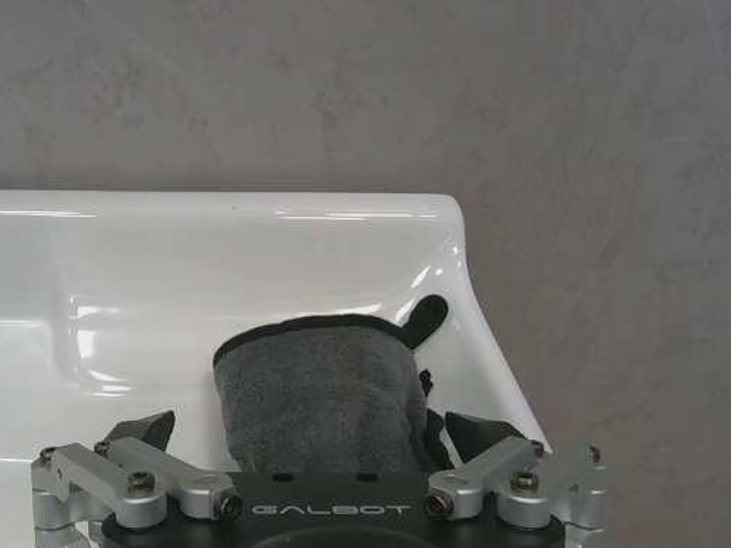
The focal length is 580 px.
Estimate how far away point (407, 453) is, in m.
0.214
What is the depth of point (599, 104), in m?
0.314
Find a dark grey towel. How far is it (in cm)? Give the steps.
Position in the image: (321, 393)
Edges: (221, 399), (422, 391)
Size in the image = sqrt((422 - 221)^2 + (399 - 391)^2) = 201 px
Actual size: about 8.4 cm
Distance from the camera = focal length * actual size / size in the image = 580 * 8.4 / 201 = 24.2 cm
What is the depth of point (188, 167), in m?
0.312
